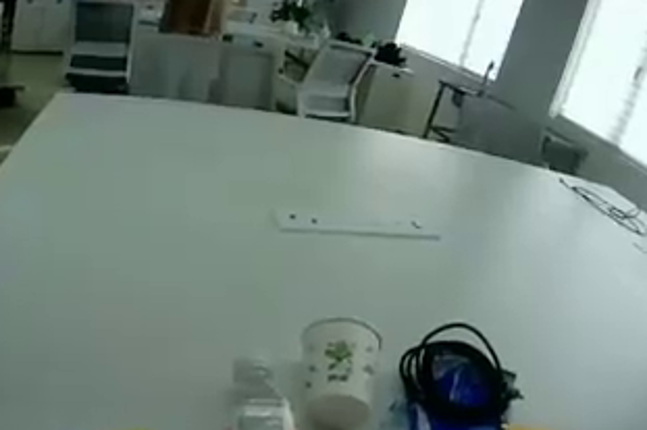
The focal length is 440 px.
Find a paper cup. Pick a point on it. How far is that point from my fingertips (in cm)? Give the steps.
Where the fingertips would meet: at (321, 414), depth ≈ 12.4 cm
Paper cup: at (342, 347), depth ≈ 36.2 cm
Ahead = object depth - fingertip depth = 36.2 - 12.4 = 23.8 cm
Right of the fingertips ≈ 1.3 cm
Down from the fingertips ≈ 3.6 cm
Straight-line distance = √(ahead² + right² + down²) = √(23.8² + 1.3² + 3.6²) = 24.1 cm
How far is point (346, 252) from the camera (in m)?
0.622
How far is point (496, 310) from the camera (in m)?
0.594
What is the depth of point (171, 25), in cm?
235.9
